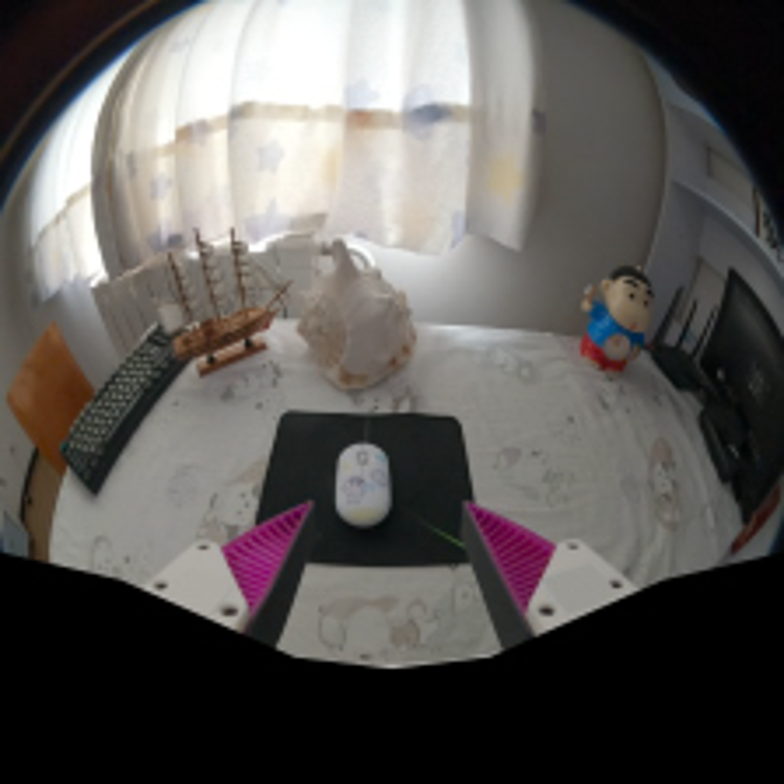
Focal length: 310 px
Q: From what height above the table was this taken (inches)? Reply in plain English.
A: The camera is 12.8in above the table.
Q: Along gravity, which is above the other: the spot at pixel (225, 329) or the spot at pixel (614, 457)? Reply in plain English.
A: Of the spot at pixel (225, 329) and the spot at pixel (614, 457), the spot at pixel (225, 329) is higher.
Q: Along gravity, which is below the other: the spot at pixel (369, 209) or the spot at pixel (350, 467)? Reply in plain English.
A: Of the spot at pixel (369, 209) and the spot at pixel (350, 467), the spot at pixel (350, 467) is lower.
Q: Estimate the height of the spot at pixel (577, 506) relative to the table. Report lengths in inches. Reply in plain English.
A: Relative to the table, the height of the spot at pixel (577, 506) is 0.0in.
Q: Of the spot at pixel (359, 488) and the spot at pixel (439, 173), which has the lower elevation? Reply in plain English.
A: The one that's lower is the spot at pixel (359, 488).
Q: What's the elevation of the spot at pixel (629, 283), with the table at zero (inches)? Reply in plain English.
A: Relative to the table, the height of the spot at pixel (629, 283) is 7.9in.
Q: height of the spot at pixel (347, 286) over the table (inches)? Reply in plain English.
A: Relative to the table, the height of the spot at pixel (347, 286) is 5.0in.
